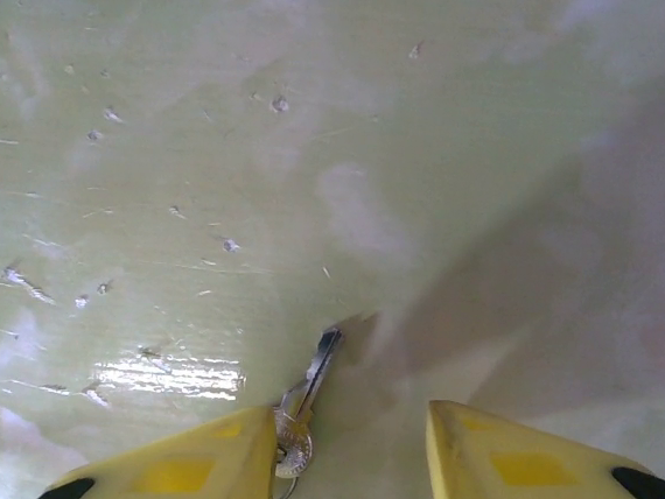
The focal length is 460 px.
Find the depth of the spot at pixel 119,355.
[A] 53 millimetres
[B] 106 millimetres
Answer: B
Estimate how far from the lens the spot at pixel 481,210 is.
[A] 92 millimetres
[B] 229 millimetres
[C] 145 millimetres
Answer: A
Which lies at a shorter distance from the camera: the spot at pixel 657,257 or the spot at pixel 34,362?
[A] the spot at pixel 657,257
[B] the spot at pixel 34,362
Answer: A
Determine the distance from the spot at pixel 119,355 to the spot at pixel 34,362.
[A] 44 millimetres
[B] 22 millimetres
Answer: B
